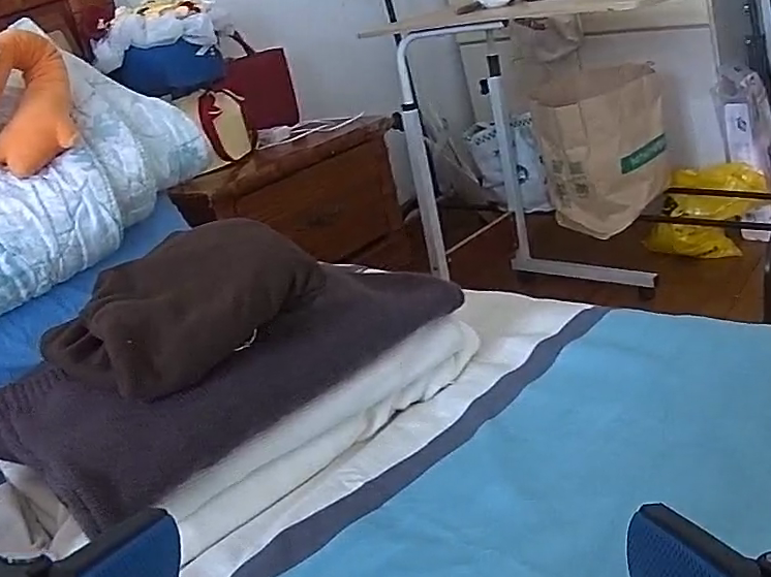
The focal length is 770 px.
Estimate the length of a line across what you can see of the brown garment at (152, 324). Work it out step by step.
Physical size: about 18.1 cm
Endpoints: (77, 380), (278, 233)
Apparent size = sqrt((278 - 77)^2 + (380 - 233)^2) = 249 px
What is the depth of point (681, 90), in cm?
174.3
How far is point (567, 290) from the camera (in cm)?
166.3
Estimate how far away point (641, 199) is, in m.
1.565
